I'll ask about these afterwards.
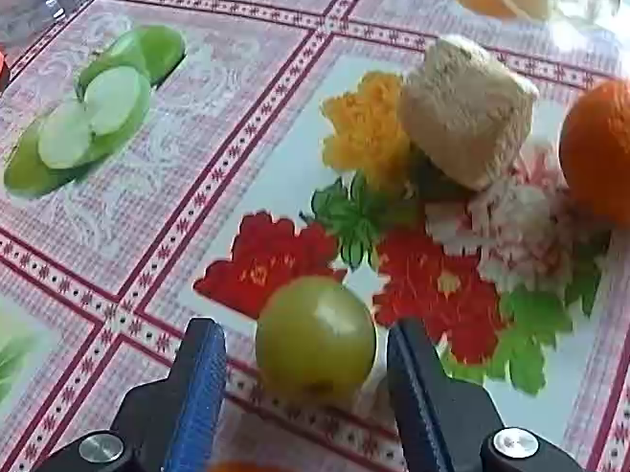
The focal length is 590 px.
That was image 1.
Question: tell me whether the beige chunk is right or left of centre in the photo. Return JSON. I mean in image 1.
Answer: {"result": "right"}

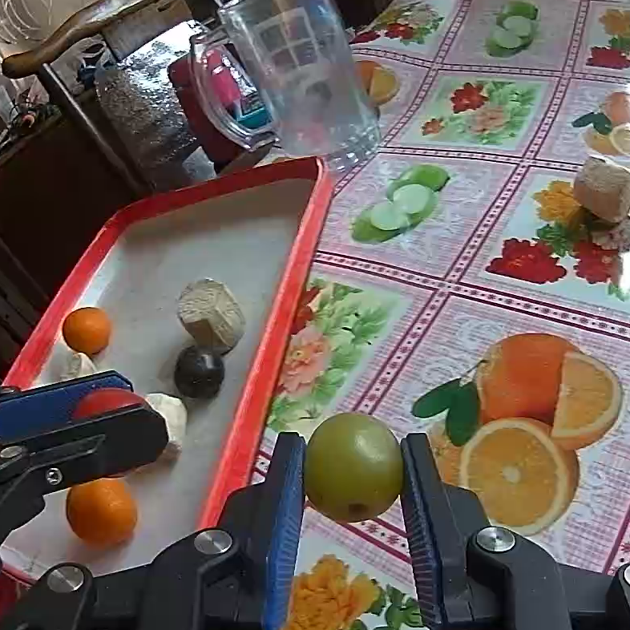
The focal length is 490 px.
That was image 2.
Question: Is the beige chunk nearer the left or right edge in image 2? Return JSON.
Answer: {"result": "left"}

